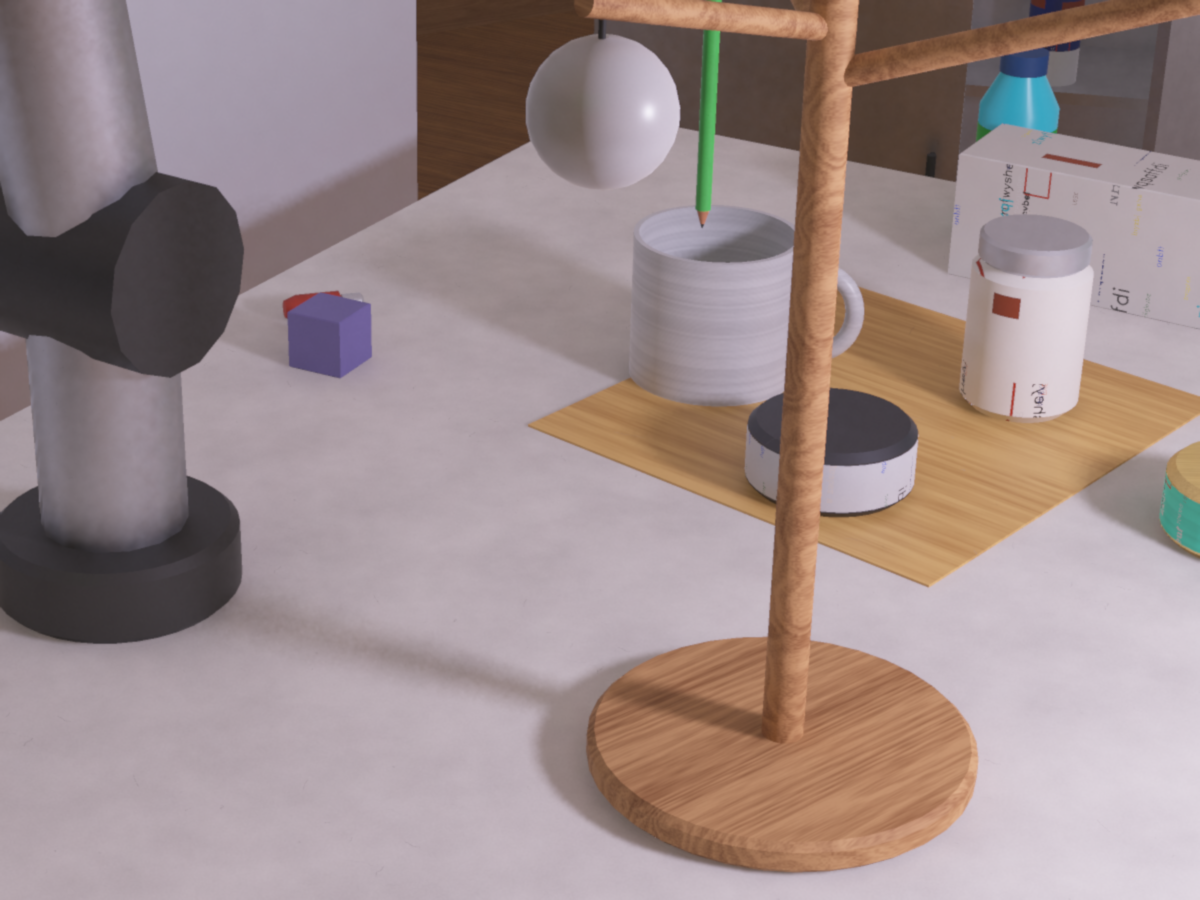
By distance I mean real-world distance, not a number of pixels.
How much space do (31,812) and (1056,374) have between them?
1.952 feet

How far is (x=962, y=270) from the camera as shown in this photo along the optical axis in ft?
4.806

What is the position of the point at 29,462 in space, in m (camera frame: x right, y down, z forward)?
(-0.287, 0.006, 1.205)

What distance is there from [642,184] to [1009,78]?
0.257 m

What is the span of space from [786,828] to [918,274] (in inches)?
24.62

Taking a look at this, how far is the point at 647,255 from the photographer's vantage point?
1269mm

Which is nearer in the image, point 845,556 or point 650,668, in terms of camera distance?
point 650,668

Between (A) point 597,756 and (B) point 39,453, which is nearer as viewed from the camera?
(A) point 597,756

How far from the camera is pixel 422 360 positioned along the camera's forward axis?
1.332 metres

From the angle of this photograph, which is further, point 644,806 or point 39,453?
point 39,453

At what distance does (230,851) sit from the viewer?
91.2 centimetres

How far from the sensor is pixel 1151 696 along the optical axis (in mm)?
1031

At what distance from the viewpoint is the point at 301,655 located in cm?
104.3

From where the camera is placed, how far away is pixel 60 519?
41.29 inches

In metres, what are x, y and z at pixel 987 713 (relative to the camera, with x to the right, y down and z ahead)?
(0.164, 0.112, 1.015)

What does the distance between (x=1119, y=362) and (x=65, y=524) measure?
617mm

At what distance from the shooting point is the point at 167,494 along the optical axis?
1055mm
